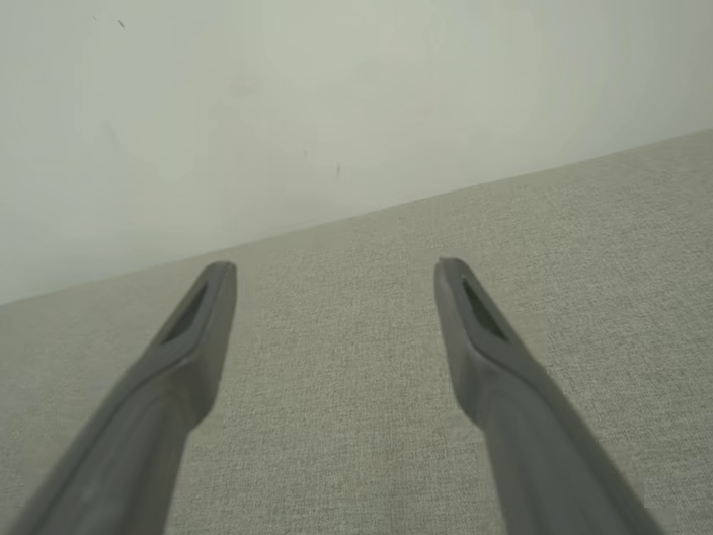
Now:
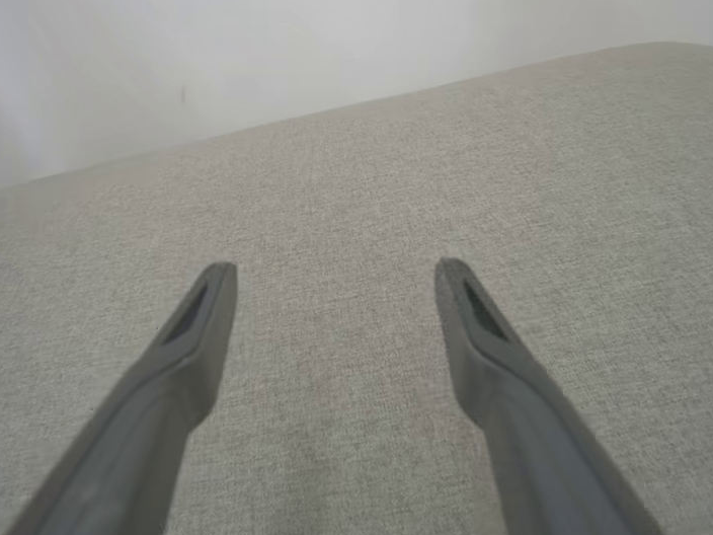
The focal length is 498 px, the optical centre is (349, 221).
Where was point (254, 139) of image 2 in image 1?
[419, 215]
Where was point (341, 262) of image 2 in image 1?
[531, 333]
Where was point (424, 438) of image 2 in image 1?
[636, 492]
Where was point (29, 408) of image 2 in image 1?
[284, 444]
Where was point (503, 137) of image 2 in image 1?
[668, 215]
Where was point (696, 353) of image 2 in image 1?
out of view
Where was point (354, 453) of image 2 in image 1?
hidden
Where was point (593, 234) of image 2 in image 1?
out of view
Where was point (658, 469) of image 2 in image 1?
out of view
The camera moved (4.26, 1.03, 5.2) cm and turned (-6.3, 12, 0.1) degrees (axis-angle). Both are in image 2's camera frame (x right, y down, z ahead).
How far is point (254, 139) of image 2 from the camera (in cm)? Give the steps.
In image 1: (419, 215)
Lens distortion: small
Corrected for the turn = (419, 215) rotated by (6.3, -12, -0.1) degrees = (314, 160)
Shift in x = 314 - 254 = 60 px
Pixels from centre = 314 - 349 = -35 px
Depth = (focal length * move right - pixels from centre * move ahead) / shift = (498 * 4.26 - (-35) * 5.2) / 60 = (2121.48 - (-182)) / 60 = 2303.48 / 60 = 38.4 cm
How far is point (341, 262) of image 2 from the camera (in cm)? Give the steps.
In image 1: (531, 333)
Lens distortion: small
Corrected for the turn = (531, 333) rotated by (6.3, -12, -0.1) degrees = (418, 272)
Shift in x = 418 - 341 = 77 px
Pixels from centre = 418 - 349 = 69 px
Depth = (focal length * move right - pixels from centre * move ahead) / shift = (498 * 4.26 - 69 * 5.2) / 77 = (2121.48 - 358.8) / 77 = 1762.68 / 77 = 22.9 cm
